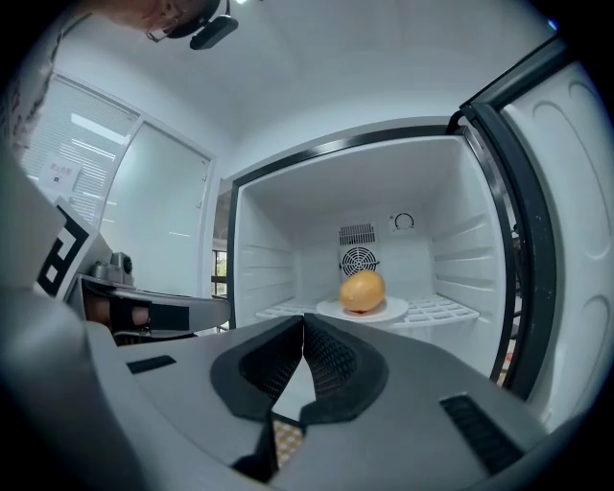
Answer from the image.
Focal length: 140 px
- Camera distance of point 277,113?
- 147.8 cm.
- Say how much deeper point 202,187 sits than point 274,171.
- 114.4 cm.
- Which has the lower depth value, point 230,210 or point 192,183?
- Point 230,210.
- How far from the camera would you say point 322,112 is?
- 117.9 cm.
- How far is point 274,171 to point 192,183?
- 163.4 cm.
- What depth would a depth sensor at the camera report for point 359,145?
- 17.1 cm.
